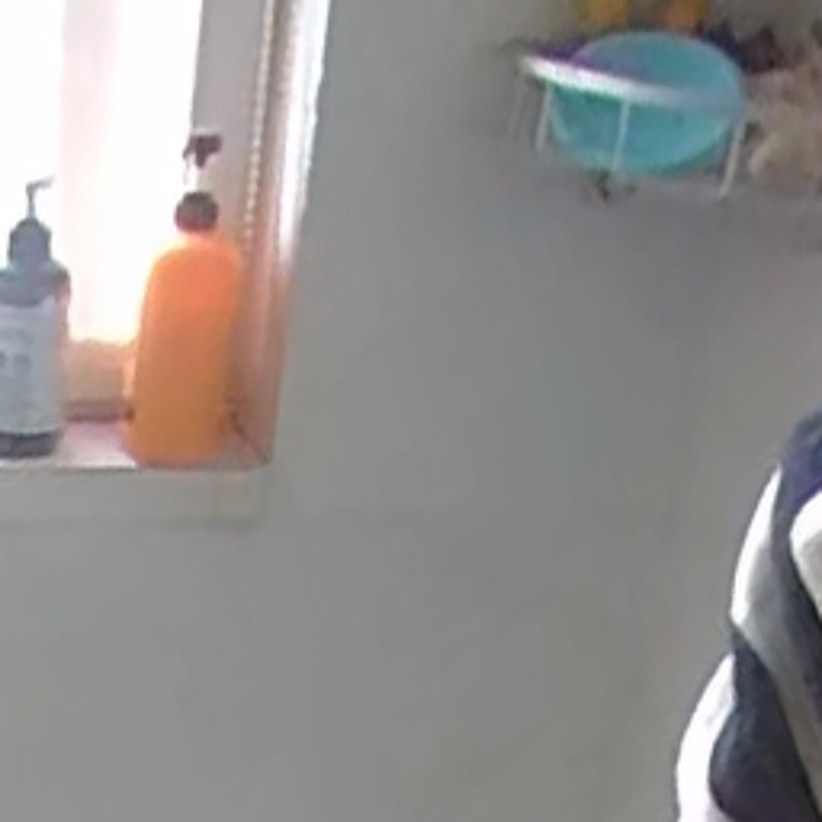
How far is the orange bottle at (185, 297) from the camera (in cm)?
135.0
